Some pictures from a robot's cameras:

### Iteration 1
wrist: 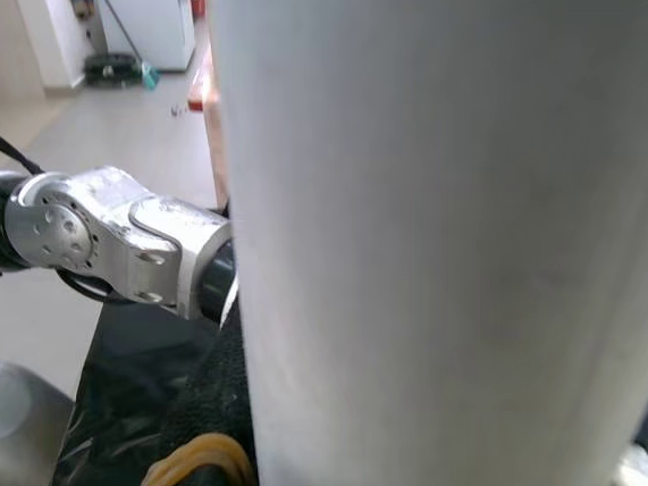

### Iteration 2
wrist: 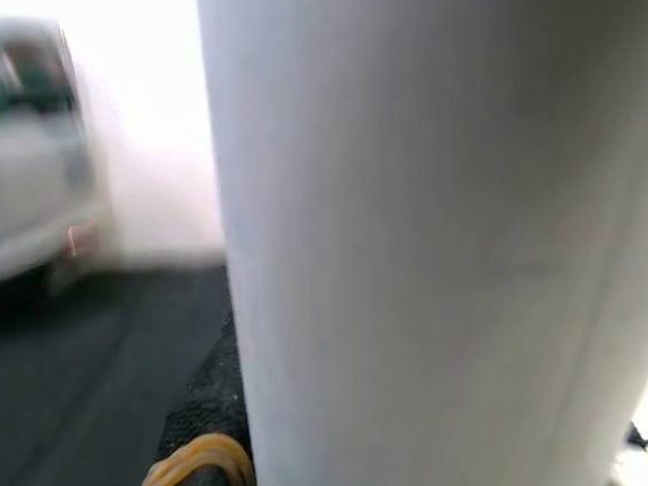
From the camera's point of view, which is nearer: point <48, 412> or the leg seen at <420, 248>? It's the leg seen at <420, 248>.
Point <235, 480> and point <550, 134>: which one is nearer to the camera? Point <550, 134>, it seems.
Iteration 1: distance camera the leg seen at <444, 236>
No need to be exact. It's 5 centimeters away.
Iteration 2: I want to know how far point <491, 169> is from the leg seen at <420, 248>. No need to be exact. That's roughly 1 centimeter.
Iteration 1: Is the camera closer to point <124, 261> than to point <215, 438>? No.
